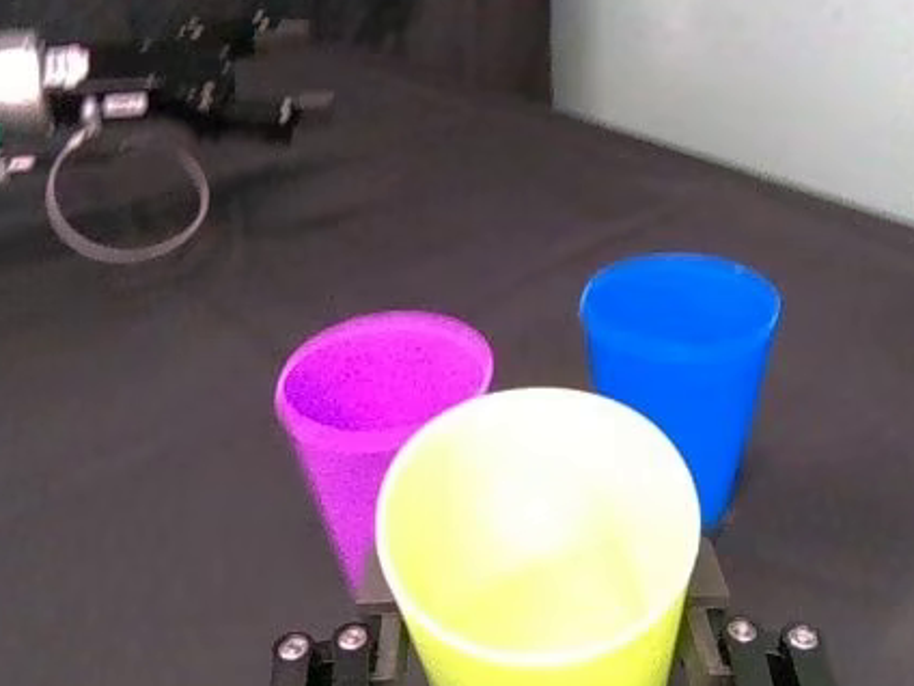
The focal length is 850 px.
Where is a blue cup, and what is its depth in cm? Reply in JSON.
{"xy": [680, 326], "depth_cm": 31.7}
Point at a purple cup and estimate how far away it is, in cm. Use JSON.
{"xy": [374, 376], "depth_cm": 28.3}
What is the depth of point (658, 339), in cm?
32.2
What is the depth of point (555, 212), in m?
0.54
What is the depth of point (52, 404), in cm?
39.0
